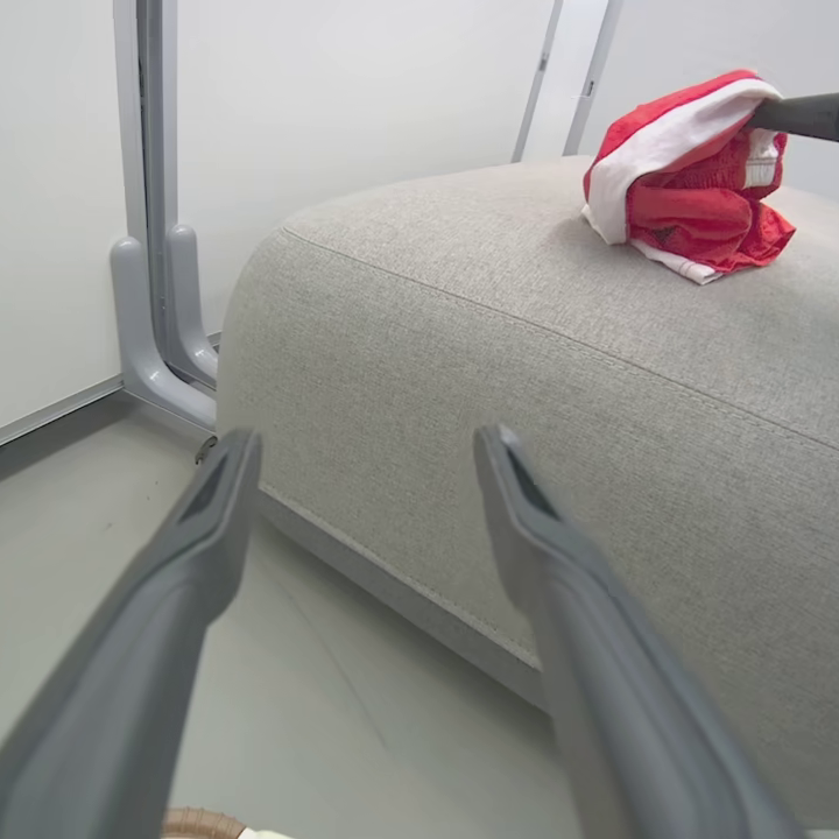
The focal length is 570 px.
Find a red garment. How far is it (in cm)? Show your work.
Pixel: (682, 178)
Edges: (586, 217), (780, 159)
Size in pixels = sqrt((780 - 586)^2 + (217 - 159)^2) = 202 px
True size: about 12.0 cm
Depth = focal length * true size / size in pixels = 570 * 12.0 / 202 = 33.9 cm
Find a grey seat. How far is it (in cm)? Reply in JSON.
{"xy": [770, 421], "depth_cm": 28.2}
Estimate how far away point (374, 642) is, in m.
0.52
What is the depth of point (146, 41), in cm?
54.2
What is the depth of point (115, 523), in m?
0.59
